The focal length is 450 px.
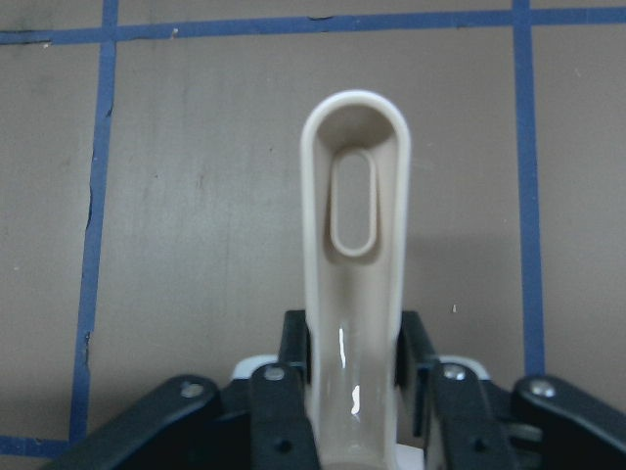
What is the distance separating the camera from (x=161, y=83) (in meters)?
0.263

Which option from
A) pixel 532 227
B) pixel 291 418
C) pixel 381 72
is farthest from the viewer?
pixel 381 72

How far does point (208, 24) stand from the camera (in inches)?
10.41

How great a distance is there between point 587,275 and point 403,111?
12.5cm

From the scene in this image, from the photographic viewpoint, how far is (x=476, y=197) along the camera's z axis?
0.234 meters

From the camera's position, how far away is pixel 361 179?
0.241 metres

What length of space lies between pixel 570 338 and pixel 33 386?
0.282 meters

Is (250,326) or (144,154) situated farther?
(144,154)

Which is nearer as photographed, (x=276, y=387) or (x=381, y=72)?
(x=276, y=387)

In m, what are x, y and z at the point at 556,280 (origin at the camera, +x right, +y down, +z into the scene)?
(0.118, 0.023, 0.224)

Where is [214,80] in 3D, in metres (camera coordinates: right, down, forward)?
(-0.059, -0.088, 0.260)

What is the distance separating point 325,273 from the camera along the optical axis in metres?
0.163

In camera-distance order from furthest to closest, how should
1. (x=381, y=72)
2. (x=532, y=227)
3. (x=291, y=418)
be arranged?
(x=381, y=72)
(x=532, y=227)
(x=291, y=418)

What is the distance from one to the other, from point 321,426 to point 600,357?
14.5cm

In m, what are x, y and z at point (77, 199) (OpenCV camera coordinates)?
(-0.137, -0.020, 0.259)

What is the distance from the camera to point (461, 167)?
0.237 meters

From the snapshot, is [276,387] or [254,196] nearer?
[276,387]

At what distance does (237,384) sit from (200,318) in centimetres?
13.6

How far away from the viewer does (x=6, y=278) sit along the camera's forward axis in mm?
258

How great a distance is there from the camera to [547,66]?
239 mm

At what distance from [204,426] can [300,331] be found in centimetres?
4.4

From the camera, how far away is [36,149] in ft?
0.873
